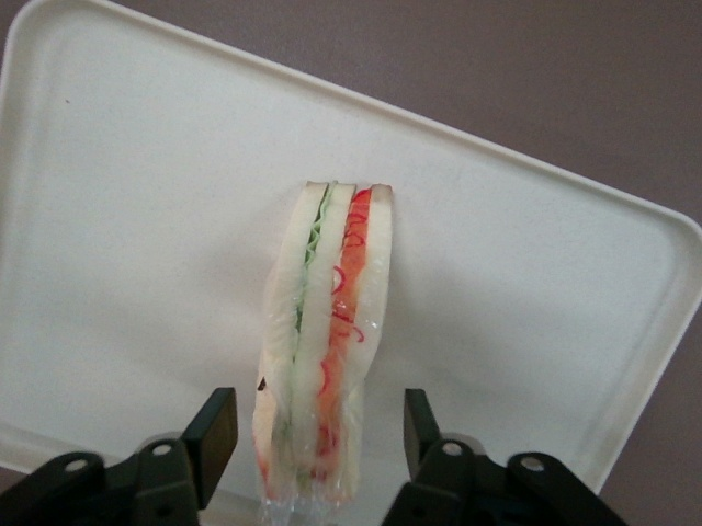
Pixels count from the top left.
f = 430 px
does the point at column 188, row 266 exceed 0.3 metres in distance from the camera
no
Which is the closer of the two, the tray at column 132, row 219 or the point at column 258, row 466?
the point at column 258, row 466
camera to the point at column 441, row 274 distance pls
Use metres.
0.236 metres
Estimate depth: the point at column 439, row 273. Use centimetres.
23.6 centimetres
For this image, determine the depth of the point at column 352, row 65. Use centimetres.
21.6 centimetres
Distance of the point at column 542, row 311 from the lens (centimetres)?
24.0 centimetres
